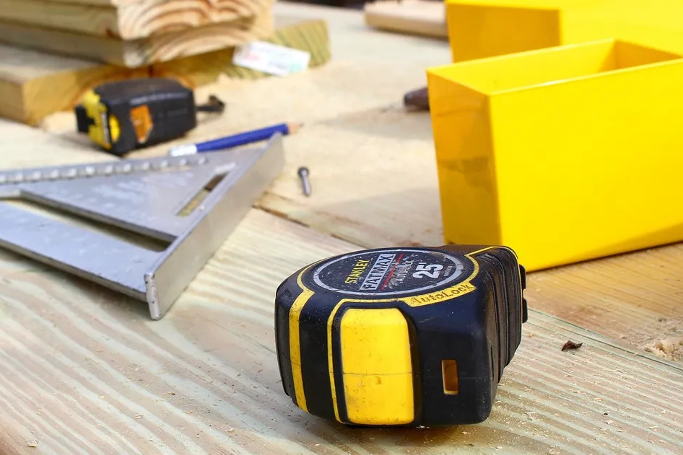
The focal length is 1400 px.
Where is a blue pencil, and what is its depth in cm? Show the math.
Pixel: (235, 139)
Edges: (170, 153), (301, 125)
Size in the image = sqrt((301 - 170)**2 + (153 - 125)**2) = 134 px
True size ~ 8.0 cm
Distance = focal length * true size / size in the image = 1400 * 8.0 / 134 = 83.6 cm
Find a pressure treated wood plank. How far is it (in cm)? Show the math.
Pixel: (225, 63)
Edges: (153, 75), (327, 34)
Size in the image = sqrt((327 - 153)**2 + (75 - 34)**2) = 179 px
True size ~ 13.2 cm
Distance = focal length * true size / size in the image = 1400 * 13.2 / 179 = 103.2 cm
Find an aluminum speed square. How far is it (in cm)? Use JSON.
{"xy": [113, 201], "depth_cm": 73.0}
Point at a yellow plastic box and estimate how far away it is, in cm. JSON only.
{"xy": [568, 151], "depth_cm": 62.2}
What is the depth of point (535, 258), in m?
0.630
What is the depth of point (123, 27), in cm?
92.2
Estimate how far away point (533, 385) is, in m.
0.546
